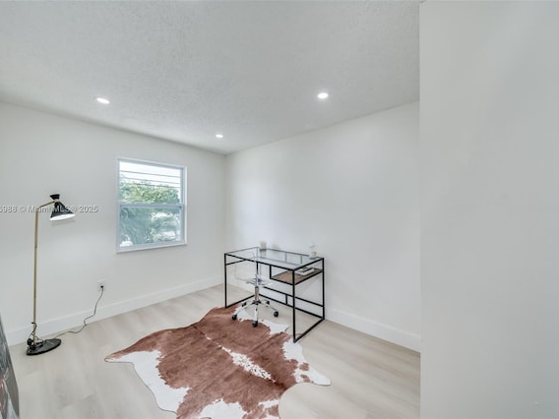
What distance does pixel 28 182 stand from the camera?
249cm

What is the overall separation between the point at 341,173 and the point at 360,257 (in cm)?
104

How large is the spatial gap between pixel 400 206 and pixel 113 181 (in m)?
3.59

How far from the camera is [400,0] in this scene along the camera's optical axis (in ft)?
3.80

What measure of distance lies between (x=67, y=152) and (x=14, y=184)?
567mm

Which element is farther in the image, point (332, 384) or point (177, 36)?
point (332, 384)

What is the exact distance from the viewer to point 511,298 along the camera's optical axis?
907mm

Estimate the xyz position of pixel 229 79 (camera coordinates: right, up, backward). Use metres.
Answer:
(-0.40, 1.08, -1.86)

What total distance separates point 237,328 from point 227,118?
2487 millimetres

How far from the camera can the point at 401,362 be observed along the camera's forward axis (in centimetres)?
202

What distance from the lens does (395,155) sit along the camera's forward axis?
2334 mm

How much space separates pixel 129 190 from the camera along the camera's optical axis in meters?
3.26

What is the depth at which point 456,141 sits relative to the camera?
105cm

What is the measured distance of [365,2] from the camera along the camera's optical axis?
1.17m

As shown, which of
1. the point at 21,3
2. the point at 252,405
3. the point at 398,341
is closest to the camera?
the point at 21,3

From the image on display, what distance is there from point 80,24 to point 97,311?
3.05m

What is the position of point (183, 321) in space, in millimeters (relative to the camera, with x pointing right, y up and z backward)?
(-1208, -1420, -2877)

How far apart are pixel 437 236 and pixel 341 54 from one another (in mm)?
1353

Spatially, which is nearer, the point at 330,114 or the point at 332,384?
the point at 332,384

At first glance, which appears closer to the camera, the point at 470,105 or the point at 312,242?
the point at 470,105

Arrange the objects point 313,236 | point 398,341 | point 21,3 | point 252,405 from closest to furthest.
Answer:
1. point 21,3
2. point 252,405
3. point 398,341
4. point 313,236

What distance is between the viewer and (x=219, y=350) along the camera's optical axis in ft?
7.39

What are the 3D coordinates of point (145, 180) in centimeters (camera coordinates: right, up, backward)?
(-201, 44, -343)
